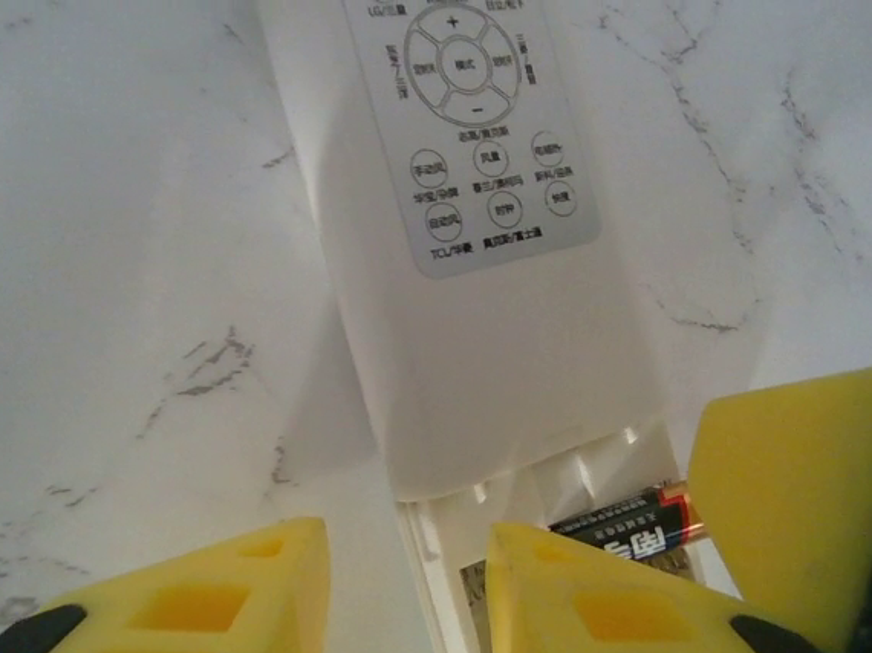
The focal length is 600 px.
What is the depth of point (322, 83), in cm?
8.9
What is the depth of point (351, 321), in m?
0.096
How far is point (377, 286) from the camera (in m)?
0.092
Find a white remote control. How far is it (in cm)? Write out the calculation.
Pixel: (439, 126)
Endpoints: (326, 254), (597, 184)
Size in pixels = √((597 - 326)² + (254 - 184)²) = 280 px
Actual size ≈ 4.8 cm
Depth = focal length × actual size / size in pixels = 600 × 4.8 / 280 = 10.3 cm
